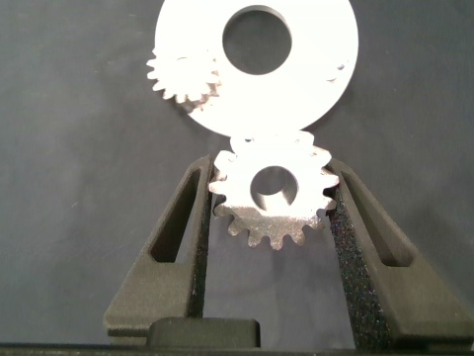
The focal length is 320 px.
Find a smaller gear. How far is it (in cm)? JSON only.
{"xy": [185, 73], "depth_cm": 19.1}
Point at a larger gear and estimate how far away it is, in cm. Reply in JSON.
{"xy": [273, 213], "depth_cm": 10.3}
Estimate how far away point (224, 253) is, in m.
0.22
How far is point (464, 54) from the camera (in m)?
0.23
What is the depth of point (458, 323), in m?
0.07
